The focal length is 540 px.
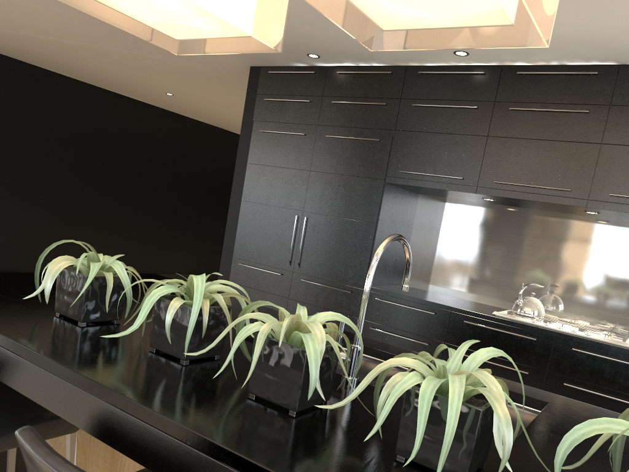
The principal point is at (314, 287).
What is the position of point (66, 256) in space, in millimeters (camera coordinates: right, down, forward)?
(-736, -93, 1607)

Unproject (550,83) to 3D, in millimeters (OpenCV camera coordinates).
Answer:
(1540, -1335, 3537)

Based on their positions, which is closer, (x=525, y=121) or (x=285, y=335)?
(x=285, y=335)

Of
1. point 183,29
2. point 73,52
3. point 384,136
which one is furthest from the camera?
point 73,52

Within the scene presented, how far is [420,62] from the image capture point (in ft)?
13.1

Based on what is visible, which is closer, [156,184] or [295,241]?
[295,241]

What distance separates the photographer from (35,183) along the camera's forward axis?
7.02m

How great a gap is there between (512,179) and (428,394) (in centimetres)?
309

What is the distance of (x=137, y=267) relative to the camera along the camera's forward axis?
28.4 ft

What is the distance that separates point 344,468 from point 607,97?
10.9 ft

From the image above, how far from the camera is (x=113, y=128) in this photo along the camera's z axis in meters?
7.78

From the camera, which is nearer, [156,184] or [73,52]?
[73,52]

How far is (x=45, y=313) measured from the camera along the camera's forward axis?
1653mm

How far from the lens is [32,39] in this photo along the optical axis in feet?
17.7

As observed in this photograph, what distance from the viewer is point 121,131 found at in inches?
311

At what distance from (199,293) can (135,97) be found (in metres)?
7.42

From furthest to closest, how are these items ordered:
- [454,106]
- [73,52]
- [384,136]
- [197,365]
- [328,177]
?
1. [73,52]
2. [328,177]
3. [384,136]
4. [454,106]
5. [197,365]

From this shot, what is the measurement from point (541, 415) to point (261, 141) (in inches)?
154

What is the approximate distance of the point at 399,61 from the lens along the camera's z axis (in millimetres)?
4038

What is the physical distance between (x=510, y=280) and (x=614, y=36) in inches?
75.5

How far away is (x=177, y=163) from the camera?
8865 mm

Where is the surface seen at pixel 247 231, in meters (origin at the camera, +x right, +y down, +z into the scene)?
(-0.61, -0.52, 4.96)

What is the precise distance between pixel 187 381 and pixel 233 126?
835 cm
